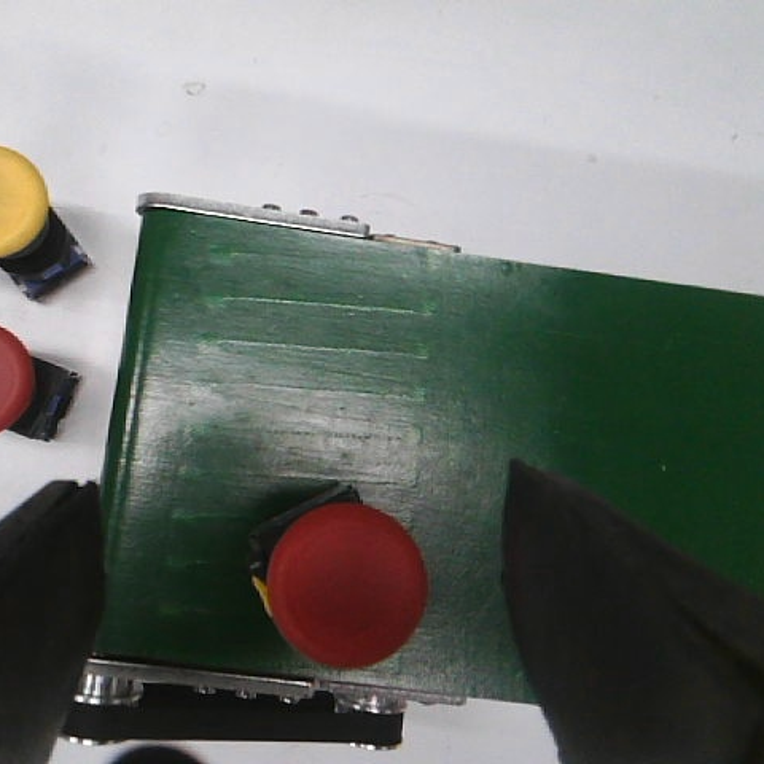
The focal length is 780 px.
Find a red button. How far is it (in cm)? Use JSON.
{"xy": [347, 572], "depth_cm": 18.9}
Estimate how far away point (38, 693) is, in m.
0.10
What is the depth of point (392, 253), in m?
0.27
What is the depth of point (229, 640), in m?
0.26
